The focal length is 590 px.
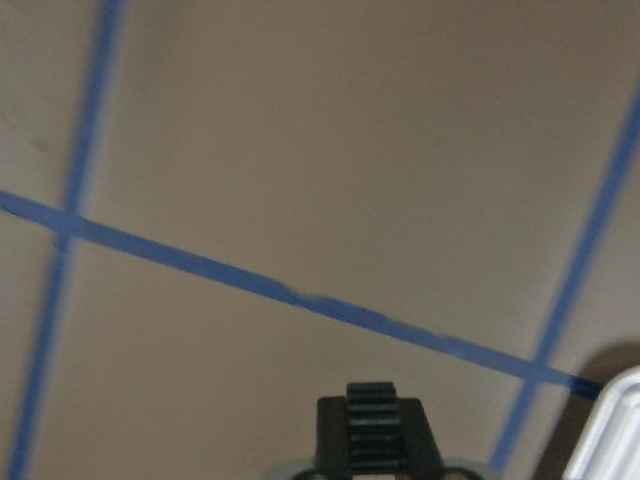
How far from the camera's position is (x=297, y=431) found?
0.311m

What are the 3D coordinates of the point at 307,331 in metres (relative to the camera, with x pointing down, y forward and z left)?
(0.046, 0.296, 0.006)

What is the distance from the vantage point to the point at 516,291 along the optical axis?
0.950 feet

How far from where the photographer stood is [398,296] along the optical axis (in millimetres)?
290

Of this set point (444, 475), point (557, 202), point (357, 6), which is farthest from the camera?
point (557, 202)

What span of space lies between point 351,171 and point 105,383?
16.6 cm

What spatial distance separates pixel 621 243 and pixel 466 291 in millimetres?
78

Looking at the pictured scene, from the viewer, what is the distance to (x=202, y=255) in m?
0.285

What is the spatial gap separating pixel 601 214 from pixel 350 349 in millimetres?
138

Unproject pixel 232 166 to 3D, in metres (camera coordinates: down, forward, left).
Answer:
(-0.034, 0.273, 0.041)

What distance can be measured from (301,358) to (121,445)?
107mm

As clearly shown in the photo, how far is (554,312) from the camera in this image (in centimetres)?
29.2

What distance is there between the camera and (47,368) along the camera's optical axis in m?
0.301

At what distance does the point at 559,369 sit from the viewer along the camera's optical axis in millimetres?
300

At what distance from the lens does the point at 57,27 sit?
257mm

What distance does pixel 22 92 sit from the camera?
0.868ft

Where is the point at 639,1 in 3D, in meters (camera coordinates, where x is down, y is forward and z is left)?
(-0.105, 0.253, -0.141)

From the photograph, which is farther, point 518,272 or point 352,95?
point 518,272

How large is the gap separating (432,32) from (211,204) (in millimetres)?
128

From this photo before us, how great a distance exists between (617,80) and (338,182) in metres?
0.134

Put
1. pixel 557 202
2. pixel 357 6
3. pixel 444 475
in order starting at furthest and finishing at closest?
pixel 557 202 > pixel 357 6 > pixel 444 475

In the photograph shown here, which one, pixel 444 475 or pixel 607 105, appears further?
pixel 607 105

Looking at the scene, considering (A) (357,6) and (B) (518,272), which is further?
(B) (518,272)
